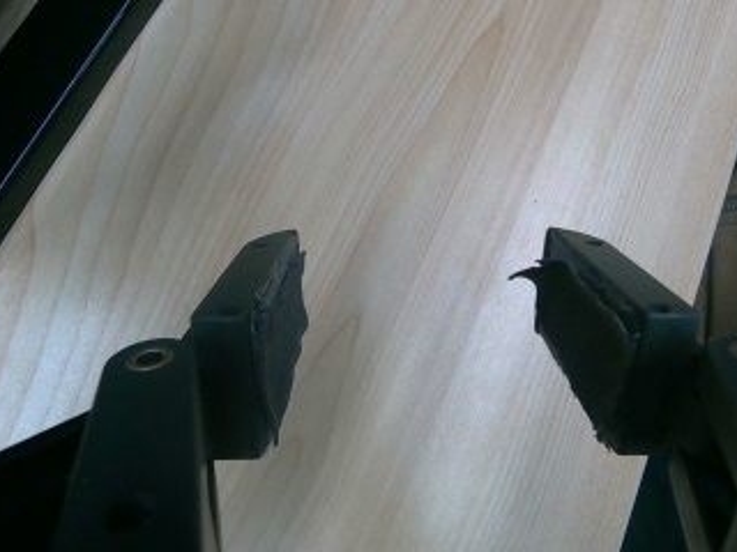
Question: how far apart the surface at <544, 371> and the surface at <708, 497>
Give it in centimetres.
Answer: Just about 12.8 centimetres.

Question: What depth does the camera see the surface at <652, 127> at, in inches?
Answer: Its depth is about 8.4 inches.

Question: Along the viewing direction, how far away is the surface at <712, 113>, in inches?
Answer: Maybe 8.6 inches.

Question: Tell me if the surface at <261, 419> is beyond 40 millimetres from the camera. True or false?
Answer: True

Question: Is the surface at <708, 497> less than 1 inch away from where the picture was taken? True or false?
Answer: False

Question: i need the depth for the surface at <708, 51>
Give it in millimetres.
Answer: Roughly 225 millimetres from the viewpoint.

